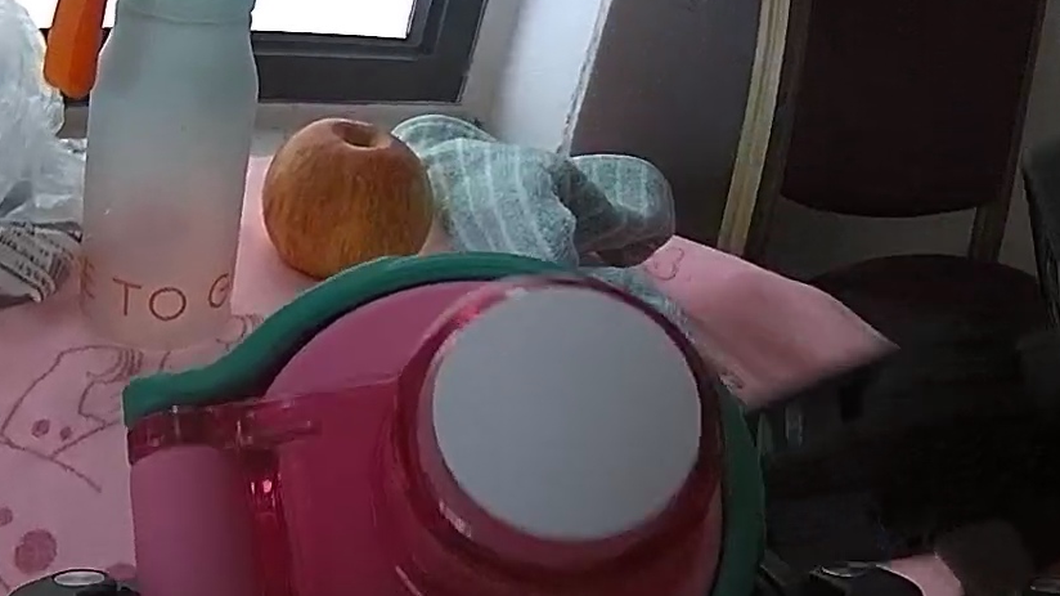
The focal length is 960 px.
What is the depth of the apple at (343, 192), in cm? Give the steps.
True size ≈ 7.7 cm
Endpoints: (263, 215), (425, 170)
Size in pixels = √((425 - 263)² + (215 - 170)²) = 168 px
Depth = focal length × true size / size in pixels = 960 × 7.7 / 168 = 44.0 cm
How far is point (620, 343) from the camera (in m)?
0.098
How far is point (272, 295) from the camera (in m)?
0.404
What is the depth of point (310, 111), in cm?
63.1
